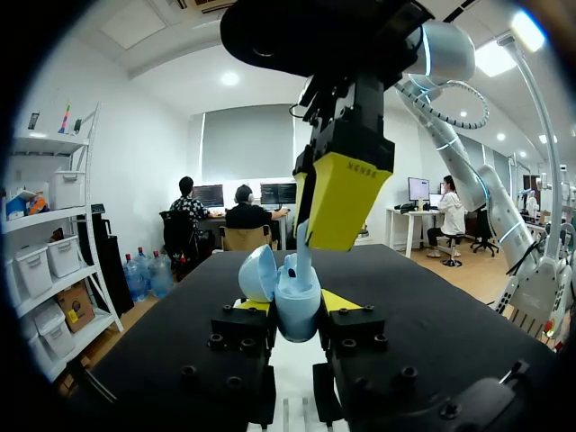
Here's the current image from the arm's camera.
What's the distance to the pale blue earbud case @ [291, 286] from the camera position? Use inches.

4 in

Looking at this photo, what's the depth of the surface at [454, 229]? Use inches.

72 in

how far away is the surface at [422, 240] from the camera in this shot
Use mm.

2691 mm

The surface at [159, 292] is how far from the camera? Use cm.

143 cm

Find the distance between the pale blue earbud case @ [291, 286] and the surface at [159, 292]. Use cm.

204 cm

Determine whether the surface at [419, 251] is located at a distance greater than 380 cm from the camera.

no

